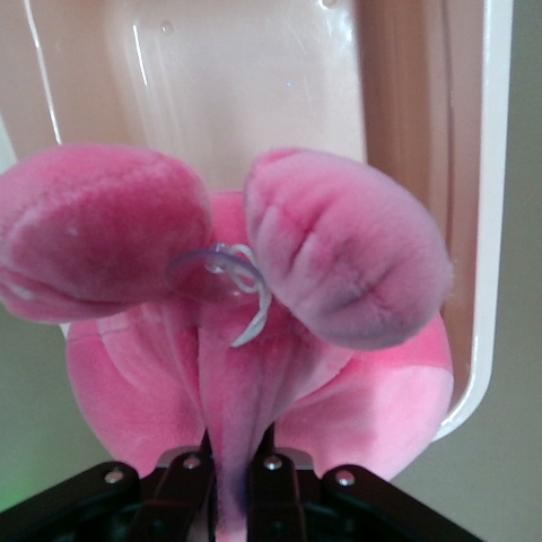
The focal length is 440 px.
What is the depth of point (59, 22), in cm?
27.0
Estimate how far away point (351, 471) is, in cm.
11.1
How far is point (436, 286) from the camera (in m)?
0.129
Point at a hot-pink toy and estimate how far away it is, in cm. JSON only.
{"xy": [278, 302], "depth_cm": 14.5}
